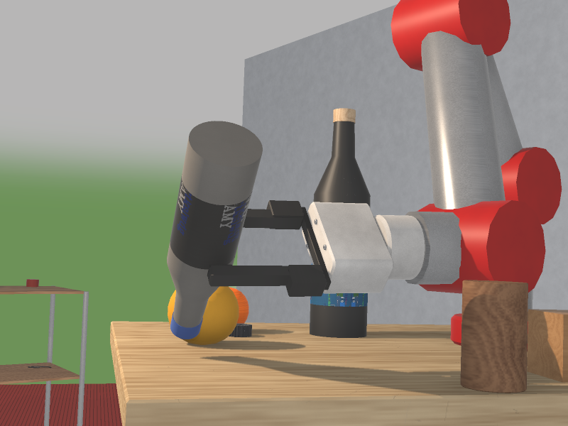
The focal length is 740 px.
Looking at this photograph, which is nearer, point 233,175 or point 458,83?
point 233,175

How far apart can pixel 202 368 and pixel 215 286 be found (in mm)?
74

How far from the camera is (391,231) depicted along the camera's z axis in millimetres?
696

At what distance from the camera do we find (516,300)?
59.8 centimetres

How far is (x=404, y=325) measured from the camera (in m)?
1.16

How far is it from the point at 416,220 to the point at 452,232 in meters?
0.04

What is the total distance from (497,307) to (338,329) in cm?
37.6

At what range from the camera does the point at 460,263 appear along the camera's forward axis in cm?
71.0

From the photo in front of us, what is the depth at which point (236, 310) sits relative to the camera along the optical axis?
82.5 centimetres

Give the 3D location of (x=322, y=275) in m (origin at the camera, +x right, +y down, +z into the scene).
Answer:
(0.034, 0.055, 0.661)

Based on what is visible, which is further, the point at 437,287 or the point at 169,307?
the point at 169,307

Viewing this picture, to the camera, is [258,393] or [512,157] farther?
[512,157]

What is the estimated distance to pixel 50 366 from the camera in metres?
2.42

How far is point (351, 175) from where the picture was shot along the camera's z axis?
3.195 feet

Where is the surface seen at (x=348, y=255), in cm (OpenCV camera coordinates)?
(5.9, 3.8, 67.0)

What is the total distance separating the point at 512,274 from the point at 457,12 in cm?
30.0

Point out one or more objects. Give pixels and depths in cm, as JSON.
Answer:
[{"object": "cylinder", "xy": [494, 336], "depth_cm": 59.5}, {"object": "gear", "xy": [242, 331], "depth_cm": 92.1}, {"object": "bottle", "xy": [209, 214], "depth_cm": 60.4}]

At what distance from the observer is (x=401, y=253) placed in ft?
2.28
